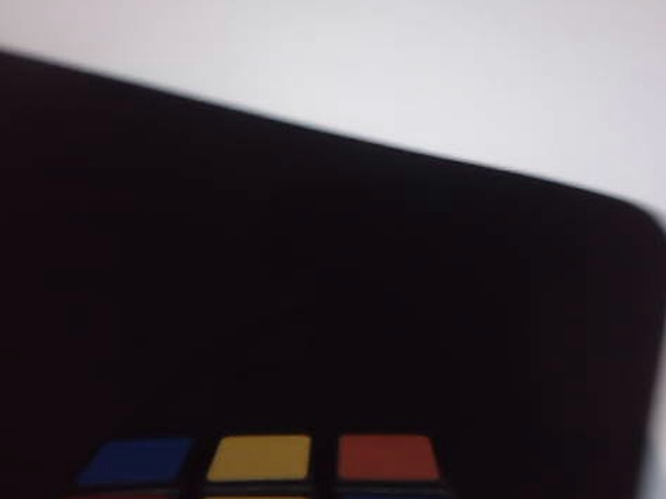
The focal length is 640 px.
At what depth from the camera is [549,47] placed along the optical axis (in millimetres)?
186

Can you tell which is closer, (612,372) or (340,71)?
(612,372)

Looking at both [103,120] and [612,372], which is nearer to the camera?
[612,372]

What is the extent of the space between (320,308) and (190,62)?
84mm

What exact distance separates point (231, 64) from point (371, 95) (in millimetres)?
43

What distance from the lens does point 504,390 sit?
0.17 meters

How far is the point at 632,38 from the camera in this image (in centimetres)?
18.4

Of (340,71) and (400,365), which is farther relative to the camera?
(340,71)

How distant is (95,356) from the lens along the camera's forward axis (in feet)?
0.58

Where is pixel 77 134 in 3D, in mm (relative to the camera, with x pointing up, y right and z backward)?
(34, -75, -190)

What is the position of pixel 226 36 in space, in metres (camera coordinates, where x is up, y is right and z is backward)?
(0.064, -0.032, -0.195)

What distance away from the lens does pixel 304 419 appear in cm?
16.8

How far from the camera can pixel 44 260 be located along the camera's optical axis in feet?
0.60

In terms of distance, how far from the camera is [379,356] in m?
0.17

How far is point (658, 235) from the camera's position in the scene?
0.17m

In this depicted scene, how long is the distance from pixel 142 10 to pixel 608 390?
6.76 inches

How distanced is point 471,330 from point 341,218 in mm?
46

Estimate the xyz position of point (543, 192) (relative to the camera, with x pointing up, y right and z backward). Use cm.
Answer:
(1.5, 5.7, -17.5)

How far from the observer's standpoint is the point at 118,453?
0.11m

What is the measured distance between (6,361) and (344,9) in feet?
0.46

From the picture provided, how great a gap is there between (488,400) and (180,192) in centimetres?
10.2
